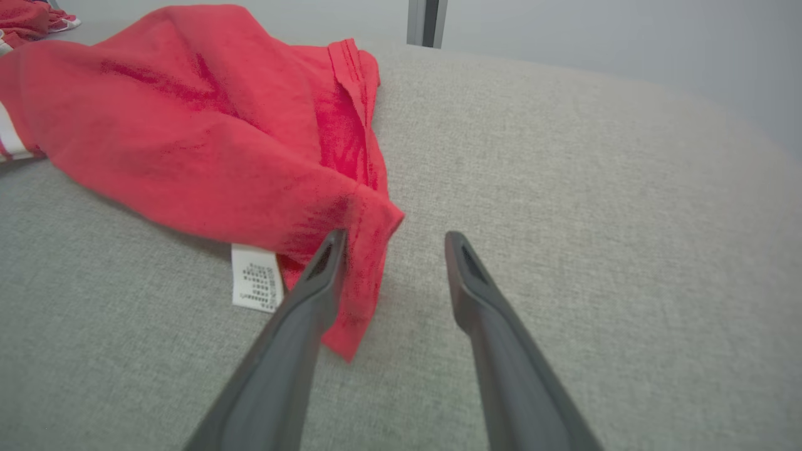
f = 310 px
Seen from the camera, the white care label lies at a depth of 13.9 cm.
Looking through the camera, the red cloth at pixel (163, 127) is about 17.3 cm away.
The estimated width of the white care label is 2.1 cm.
